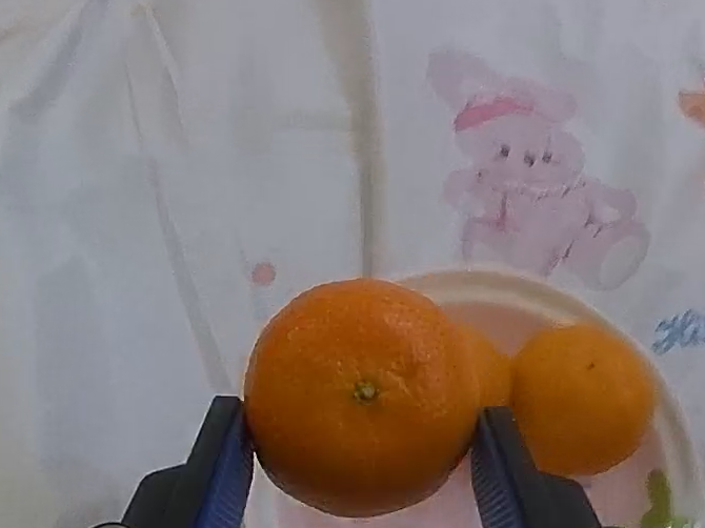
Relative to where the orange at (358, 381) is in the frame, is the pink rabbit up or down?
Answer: Up
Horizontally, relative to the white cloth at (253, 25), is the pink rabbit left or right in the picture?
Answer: Right
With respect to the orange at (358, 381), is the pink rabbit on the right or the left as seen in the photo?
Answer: Right
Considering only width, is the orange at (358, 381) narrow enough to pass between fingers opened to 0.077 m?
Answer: Yes
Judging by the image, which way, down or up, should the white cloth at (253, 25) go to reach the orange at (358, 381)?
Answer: Down
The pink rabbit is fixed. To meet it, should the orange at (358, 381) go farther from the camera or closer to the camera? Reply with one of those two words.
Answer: Farther
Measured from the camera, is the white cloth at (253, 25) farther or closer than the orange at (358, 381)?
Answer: Farther
